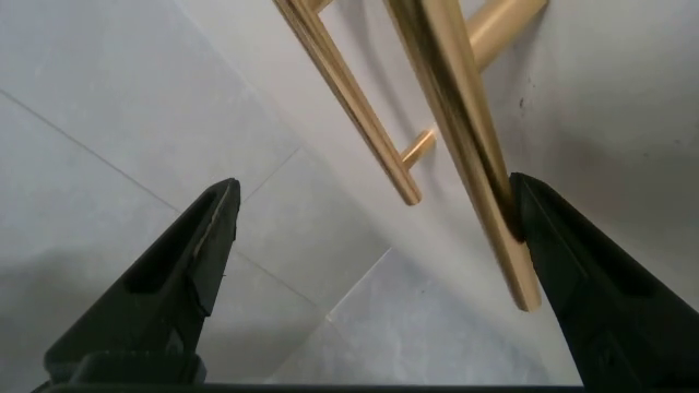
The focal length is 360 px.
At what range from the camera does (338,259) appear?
0.785 metres

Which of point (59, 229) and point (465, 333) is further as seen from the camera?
point (465, 333)

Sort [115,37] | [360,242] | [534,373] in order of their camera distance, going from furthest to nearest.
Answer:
1. [360,242]
2. [534,373]
3. [115,37]

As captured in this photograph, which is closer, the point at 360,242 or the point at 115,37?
the point at 115,37

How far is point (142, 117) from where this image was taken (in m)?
0.472

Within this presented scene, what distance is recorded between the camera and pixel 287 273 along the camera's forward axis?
0.730 m

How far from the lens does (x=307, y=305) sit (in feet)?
2.638

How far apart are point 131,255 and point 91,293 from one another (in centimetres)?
8.2

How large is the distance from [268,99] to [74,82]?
0.769 feet

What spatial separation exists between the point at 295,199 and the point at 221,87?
0.234 m

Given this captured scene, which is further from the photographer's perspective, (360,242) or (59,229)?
(360,242)

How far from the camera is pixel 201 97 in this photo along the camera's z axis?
0.498 metres

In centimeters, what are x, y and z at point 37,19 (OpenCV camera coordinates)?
(-32.6, -18.5, 37.8)

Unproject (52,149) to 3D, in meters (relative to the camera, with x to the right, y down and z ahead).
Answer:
(-0.361, -0.056, 0.439)

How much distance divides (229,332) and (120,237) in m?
0.306

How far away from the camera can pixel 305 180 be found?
648 millimetres

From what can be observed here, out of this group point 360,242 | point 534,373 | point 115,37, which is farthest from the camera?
point 360,242

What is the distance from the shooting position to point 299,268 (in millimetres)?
740

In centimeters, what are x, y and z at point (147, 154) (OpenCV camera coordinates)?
(-27.6, -5.5, 49.6)

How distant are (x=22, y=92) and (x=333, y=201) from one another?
1.545 feet

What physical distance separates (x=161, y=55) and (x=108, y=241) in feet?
0.917

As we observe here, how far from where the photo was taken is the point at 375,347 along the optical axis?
2.456 ft

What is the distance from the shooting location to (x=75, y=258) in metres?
0.510
